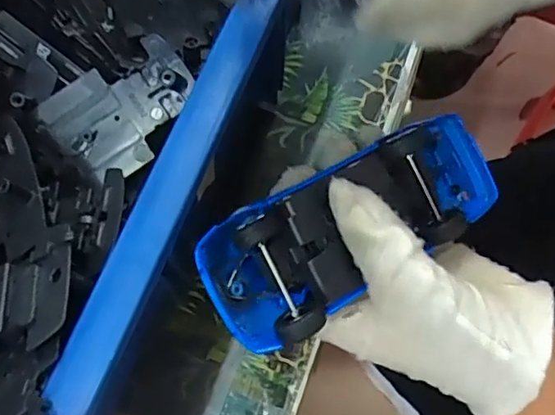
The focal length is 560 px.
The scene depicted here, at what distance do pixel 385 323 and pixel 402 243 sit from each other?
1.47 inches

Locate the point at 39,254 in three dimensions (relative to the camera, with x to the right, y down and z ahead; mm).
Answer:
(-85, 17, 207)

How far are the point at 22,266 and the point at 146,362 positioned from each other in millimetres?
111

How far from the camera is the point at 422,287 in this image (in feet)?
0.664

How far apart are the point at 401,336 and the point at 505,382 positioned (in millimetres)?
43

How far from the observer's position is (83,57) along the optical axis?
27.4 cm

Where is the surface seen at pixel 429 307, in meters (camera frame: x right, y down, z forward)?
(0.056, 0.037, 0.205)

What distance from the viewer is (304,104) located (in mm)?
342

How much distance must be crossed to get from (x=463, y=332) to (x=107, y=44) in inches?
7.98

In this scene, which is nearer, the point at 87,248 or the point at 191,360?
the point at 87,248

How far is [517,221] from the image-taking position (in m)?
0.676

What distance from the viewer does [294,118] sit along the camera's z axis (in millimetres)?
340

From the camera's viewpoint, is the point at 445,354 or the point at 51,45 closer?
the point at 445,354

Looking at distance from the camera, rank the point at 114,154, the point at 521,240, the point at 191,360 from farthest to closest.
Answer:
the point at 521,240 > the point at 191,360 > the point at 114,154

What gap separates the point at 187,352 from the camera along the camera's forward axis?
29.8 cm

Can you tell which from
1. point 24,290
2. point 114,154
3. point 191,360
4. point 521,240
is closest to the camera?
point 24,290

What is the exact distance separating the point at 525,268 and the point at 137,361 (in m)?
0.547

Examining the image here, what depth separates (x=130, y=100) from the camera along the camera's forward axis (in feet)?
0.846

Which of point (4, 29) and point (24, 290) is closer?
point (24, 290)

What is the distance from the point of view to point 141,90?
0.846 ft

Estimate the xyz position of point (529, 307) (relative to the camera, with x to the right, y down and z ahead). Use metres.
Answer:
(0.101, 0.040, 0.223)

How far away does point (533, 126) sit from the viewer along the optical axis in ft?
3.506

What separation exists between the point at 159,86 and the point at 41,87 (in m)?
0.055
